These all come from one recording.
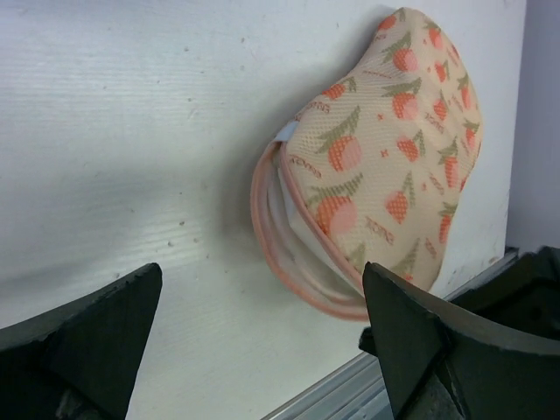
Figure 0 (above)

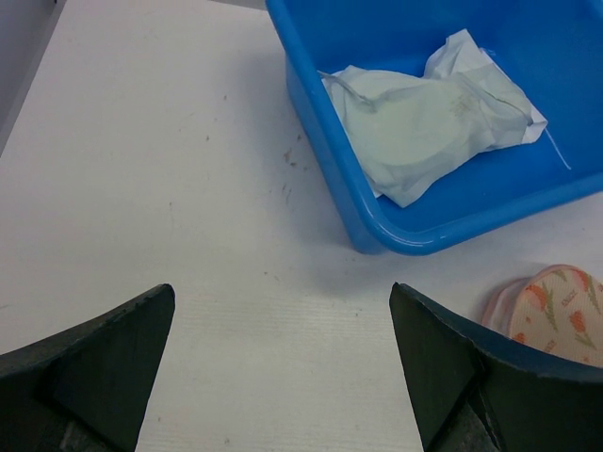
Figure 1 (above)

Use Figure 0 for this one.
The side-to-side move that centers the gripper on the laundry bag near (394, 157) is 9.1 centimetres to the right.
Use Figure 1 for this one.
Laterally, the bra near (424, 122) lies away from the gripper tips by 14.0 centimetres to the right.
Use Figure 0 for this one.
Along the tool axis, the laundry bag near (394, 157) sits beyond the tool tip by 11.1 centimetres.
